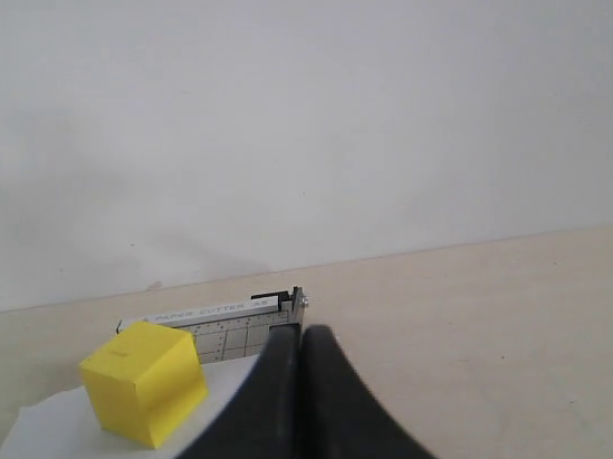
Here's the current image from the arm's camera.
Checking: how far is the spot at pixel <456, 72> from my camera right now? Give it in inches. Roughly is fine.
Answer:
24 inches.
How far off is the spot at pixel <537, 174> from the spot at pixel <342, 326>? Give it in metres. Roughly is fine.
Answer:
0.30 metres.
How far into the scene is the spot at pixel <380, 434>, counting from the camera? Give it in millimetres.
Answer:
78 millimetres.
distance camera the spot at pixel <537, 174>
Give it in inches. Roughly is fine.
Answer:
26 inches.
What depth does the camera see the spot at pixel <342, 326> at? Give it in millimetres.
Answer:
579 millimetres.
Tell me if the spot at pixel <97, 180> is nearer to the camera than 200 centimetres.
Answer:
Yes.
